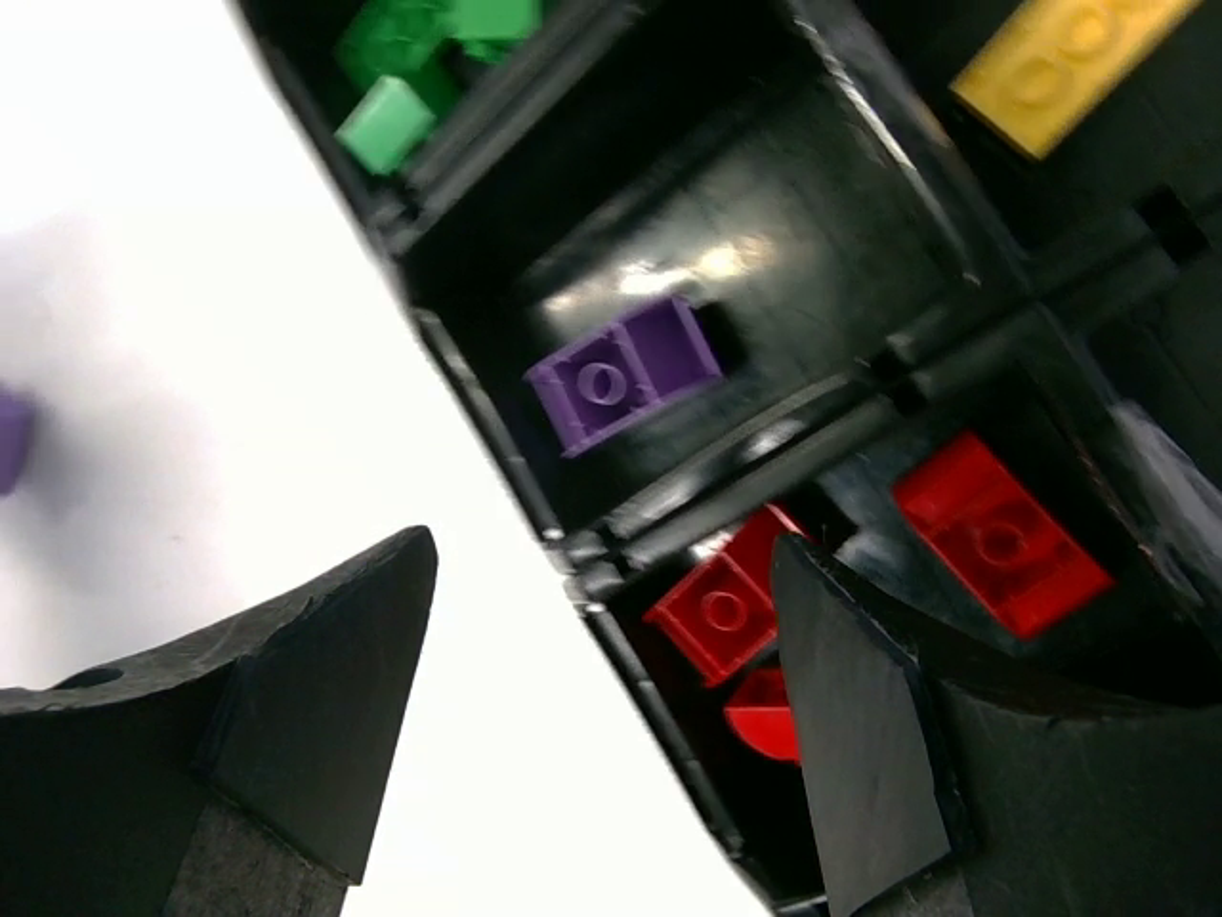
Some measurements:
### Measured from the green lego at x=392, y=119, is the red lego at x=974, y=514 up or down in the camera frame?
down

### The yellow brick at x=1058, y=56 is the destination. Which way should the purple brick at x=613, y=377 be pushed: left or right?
right

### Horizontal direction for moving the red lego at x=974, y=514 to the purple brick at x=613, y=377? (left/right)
left

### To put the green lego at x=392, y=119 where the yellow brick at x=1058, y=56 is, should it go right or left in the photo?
right

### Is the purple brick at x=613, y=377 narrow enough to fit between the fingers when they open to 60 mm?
yes

